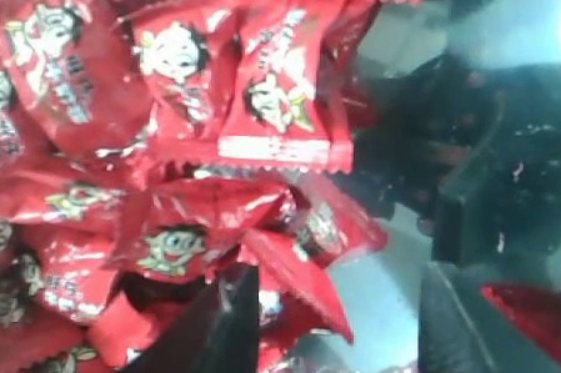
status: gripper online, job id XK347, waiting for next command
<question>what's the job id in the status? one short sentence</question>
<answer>the job id is XK347.</answer>
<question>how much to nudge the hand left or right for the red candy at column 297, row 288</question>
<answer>left 0.9 cm</answer>
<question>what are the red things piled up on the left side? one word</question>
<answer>candy</answer>
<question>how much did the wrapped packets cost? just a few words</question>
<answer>can't tell from the photo</answer>
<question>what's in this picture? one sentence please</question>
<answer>a pile of shiny wrapped packets with a cartoon kid printed on them, next to a dark see-through area, with dark gripper fingers poking in at the bottom.</answer>
